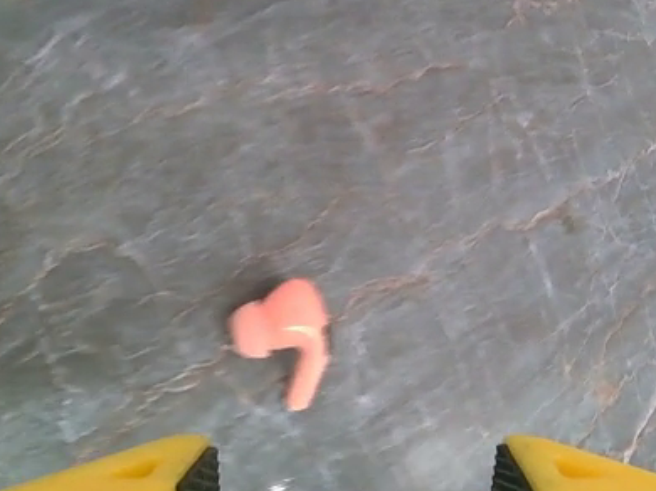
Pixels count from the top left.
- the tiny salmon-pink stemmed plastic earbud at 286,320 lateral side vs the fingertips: Left
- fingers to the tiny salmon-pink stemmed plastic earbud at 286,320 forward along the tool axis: 0.058 m
